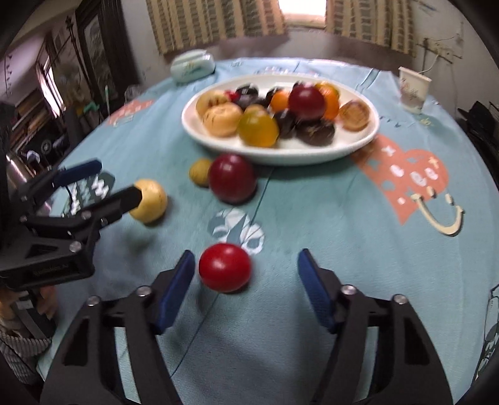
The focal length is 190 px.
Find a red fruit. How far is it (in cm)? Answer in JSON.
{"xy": [224, 263], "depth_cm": 10.5}
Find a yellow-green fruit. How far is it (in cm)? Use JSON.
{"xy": [198, 172], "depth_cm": 17.0}
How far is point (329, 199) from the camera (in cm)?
15.0
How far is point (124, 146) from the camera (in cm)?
26.8
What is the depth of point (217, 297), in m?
0.116
